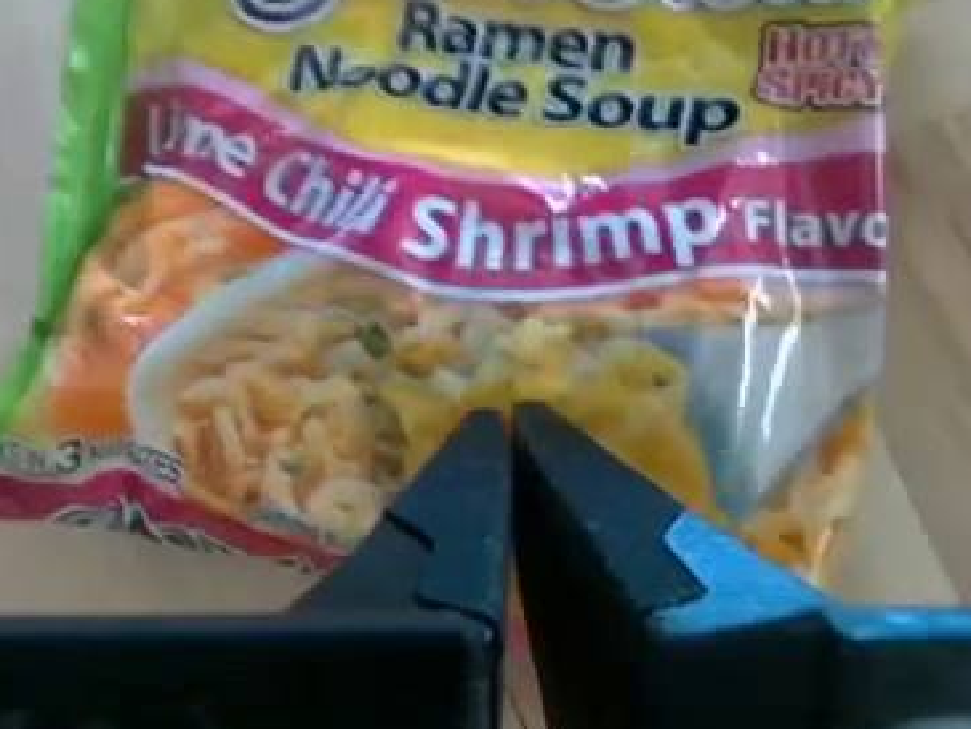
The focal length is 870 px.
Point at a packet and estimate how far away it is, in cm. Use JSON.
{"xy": [474, 174], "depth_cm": 12.7}
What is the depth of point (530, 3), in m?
0.133
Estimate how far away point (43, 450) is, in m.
0.132
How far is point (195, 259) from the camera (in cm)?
13.2
